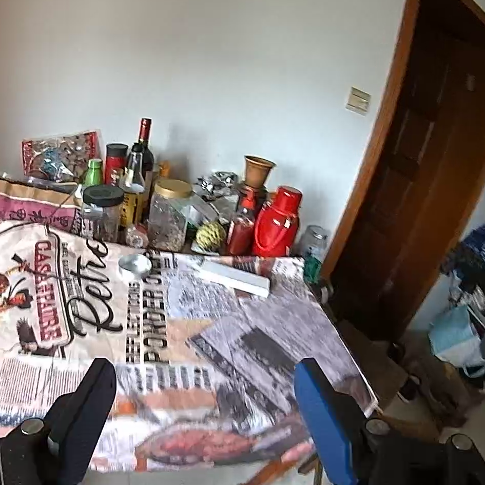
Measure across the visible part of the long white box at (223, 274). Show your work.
Physical span ≈ 16.5 cm
Edge pixels: (197, 266), (269, 289)
Span in the image = sqrt((269 - 197)^2 + (289 - 266)^2) = 76 px
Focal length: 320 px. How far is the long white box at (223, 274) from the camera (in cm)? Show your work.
Distance = focal length * physical span / span in the image = 320 * 16.5 / 76 = 69.5 cm
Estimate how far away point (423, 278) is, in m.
1.492
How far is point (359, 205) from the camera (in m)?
1.095
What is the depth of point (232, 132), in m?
0.882
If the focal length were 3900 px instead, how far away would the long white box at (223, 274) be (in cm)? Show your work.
Distance = focal length * physical span / span in the image = 3900 * 16.5 / 76 = 846.7 cm
